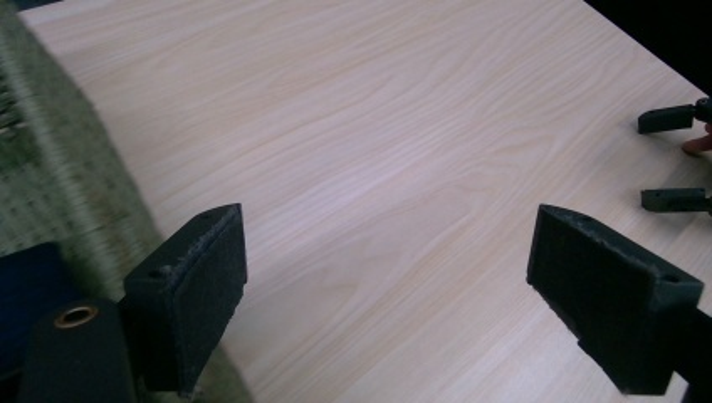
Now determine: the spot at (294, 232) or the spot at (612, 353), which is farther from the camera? spot at (294, 232)
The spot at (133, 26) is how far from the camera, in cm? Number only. 33.2
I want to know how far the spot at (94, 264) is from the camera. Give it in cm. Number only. 12.6
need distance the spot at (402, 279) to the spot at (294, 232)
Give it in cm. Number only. 8.4
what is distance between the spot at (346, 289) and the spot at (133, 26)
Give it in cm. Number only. 30.8
